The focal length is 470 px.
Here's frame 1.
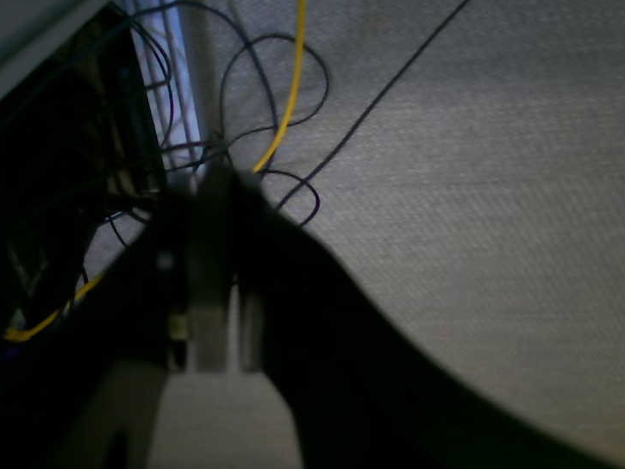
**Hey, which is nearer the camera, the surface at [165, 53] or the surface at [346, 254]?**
surface at [165, 53]

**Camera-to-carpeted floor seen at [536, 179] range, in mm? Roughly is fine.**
752

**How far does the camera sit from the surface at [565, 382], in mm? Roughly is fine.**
1098

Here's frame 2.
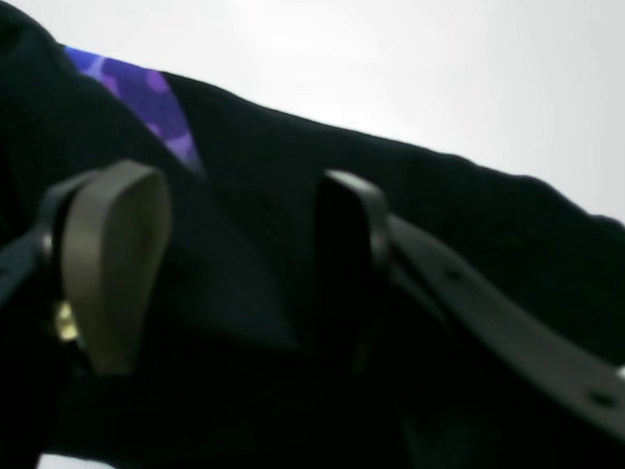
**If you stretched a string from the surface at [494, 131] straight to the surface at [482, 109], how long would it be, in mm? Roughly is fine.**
13

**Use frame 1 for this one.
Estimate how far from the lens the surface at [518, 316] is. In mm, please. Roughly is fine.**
949

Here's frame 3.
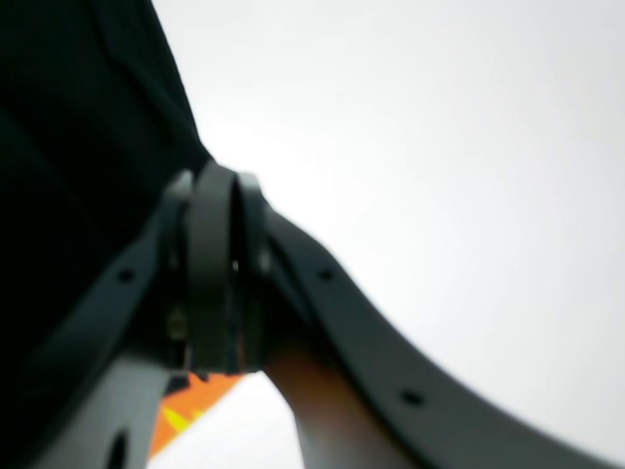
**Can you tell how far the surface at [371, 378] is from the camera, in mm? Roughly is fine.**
63

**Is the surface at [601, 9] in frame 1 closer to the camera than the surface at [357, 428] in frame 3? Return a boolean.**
false

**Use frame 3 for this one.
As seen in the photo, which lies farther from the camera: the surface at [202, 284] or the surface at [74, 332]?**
surface at [202, 284]

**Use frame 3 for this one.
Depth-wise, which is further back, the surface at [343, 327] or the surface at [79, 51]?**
surface at [79, 51]

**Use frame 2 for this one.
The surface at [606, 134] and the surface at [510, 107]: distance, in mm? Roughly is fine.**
46

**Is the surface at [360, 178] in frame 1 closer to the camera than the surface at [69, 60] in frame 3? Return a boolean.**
false

